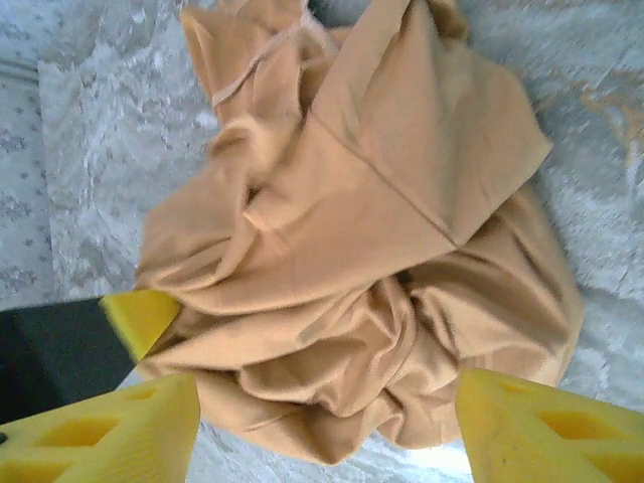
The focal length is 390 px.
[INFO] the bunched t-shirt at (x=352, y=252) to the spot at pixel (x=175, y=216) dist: 114 mm
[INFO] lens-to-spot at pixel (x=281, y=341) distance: 182 mm
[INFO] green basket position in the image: not in the image
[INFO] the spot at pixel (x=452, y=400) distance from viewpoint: 190 mm
